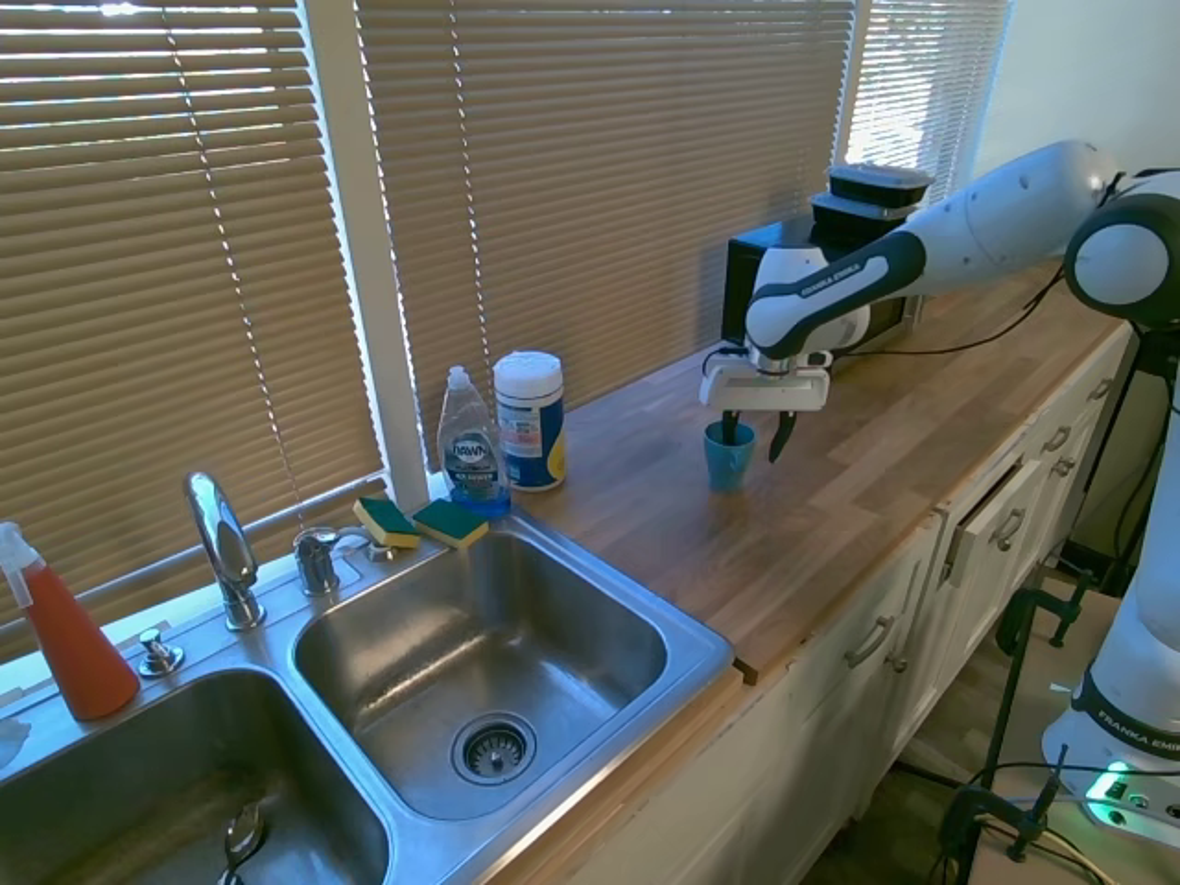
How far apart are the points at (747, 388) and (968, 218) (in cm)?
41.7
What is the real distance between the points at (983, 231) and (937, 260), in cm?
5.3
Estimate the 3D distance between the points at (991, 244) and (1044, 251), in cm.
4.9
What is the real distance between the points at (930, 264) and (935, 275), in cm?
1.4
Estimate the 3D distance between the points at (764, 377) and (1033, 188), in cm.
45.4
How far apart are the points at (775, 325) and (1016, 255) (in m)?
0.273
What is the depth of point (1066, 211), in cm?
69.9
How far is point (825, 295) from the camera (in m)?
0.878
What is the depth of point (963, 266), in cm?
78.6
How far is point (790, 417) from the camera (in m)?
1.165
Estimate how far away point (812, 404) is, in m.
1.151
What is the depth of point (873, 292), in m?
0.834
